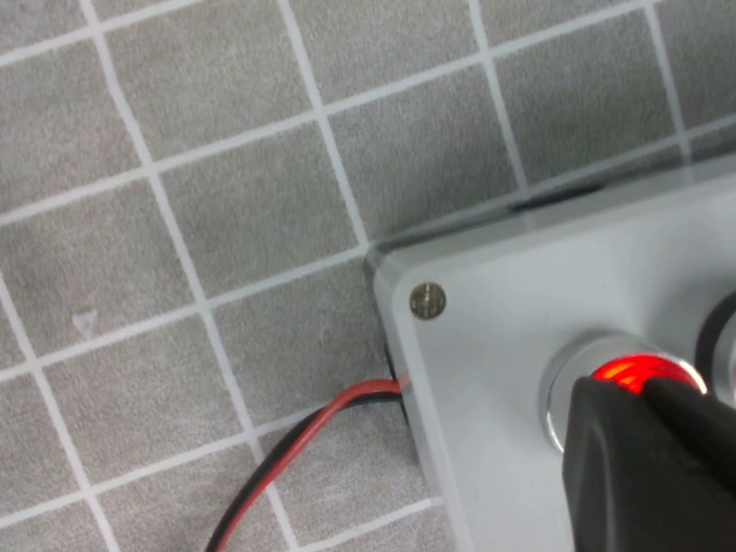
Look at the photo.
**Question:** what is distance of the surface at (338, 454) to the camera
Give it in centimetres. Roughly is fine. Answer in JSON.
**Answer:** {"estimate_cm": 23}

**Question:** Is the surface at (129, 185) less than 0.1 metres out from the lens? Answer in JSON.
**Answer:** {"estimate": false}

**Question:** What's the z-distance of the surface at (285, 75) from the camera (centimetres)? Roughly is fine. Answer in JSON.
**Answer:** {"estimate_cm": 21}

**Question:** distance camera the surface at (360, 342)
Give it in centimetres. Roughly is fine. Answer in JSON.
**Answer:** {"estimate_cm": 22}

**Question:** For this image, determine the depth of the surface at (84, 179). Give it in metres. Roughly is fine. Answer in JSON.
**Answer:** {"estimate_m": 0.22}

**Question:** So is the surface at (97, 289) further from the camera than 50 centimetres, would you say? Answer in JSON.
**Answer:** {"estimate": false}

